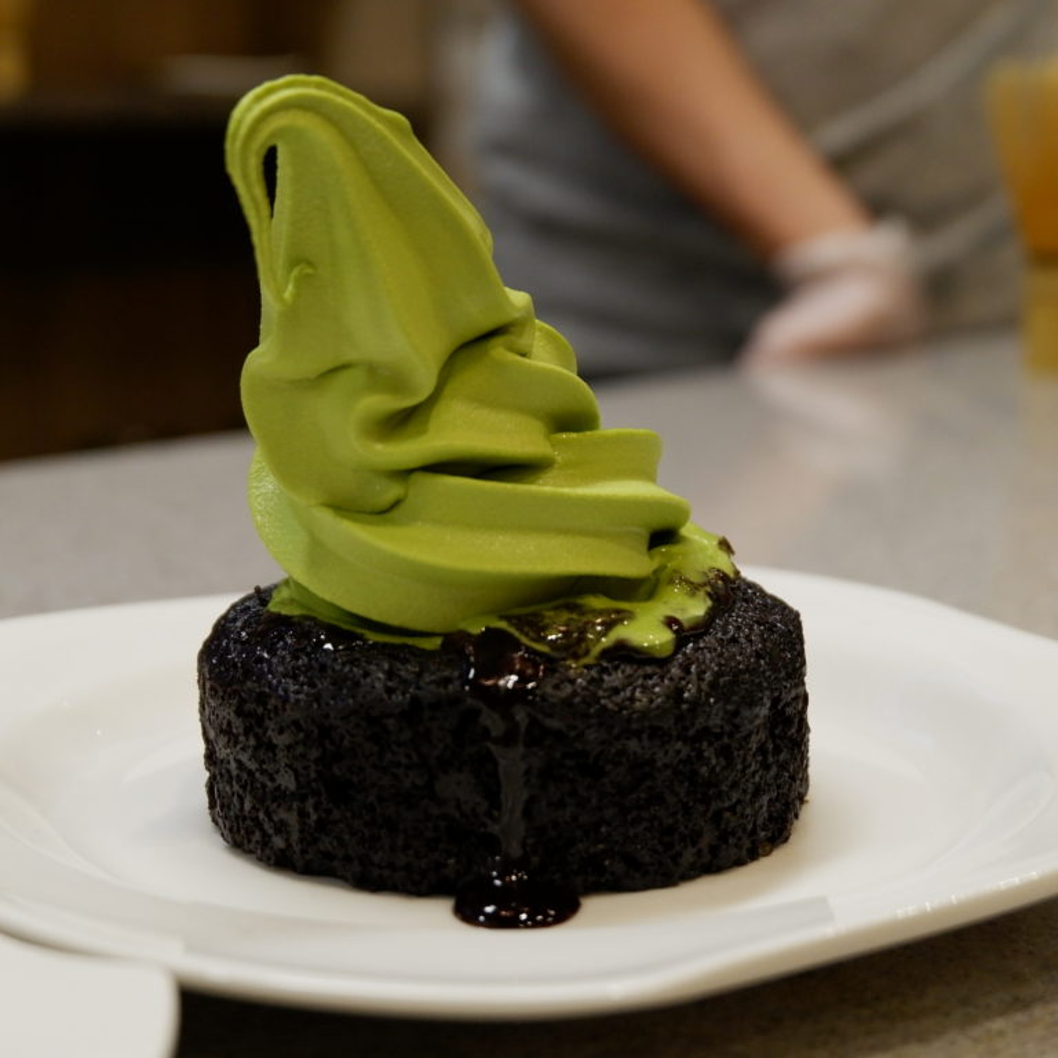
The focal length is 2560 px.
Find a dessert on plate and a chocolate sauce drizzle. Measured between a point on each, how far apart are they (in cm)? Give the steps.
Dessert on plate: at (467, 572), depth: about 35.4 cm
Chocolate sauce drizzle: at (507, 744), depth: about 34.9 cm
Gap in the image plane: about 2.4 cm
Depth gap = 35.4 - 34.9 = 0.5 cm
Total distance = sqrt(gap in the image plane^2 + depth gap^2) = sqrt(2.4^2 + 0.5^2) = 2.5 cm
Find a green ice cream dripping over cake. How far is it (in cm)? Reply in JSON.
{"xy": [433, 411], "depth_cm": 36.7}
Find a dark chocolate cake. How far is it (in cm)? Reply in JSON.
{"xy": [504, 752], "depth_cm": 34.9}
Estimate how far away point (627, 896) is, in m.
0.35
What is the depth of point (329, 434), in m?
0.36
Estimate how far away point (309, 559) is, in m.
0.37
